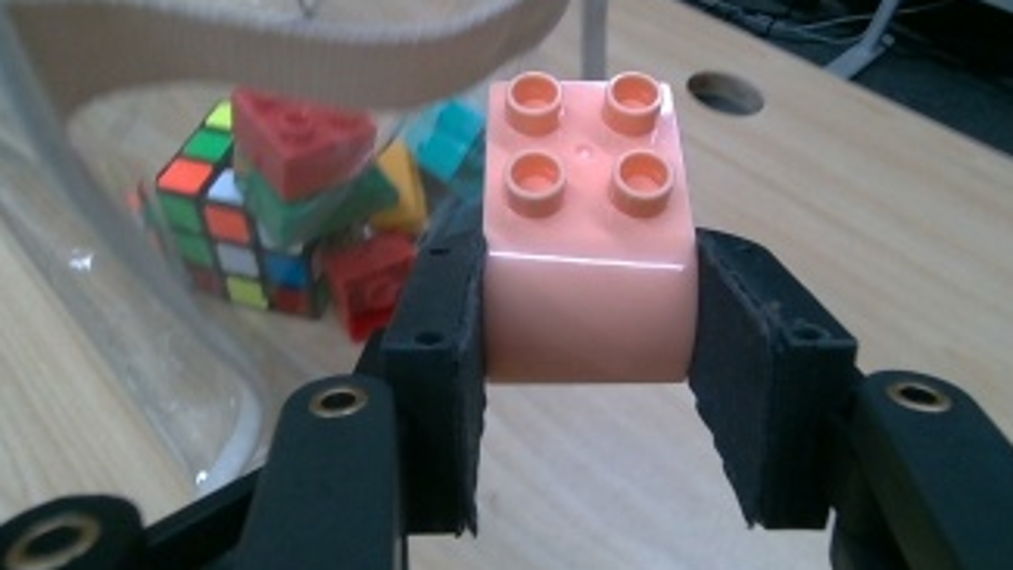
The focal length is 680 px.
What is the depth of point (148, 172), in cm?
31.2
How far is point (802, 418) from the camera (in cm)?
6.8
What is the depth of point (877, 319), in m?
0.308
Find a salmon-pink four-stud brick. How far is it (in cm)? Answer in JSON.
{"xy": [590, 219], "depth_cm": 8.8}
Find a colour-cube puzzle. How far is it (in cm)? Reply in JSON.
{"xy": [216, 219], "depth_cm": 23.3}
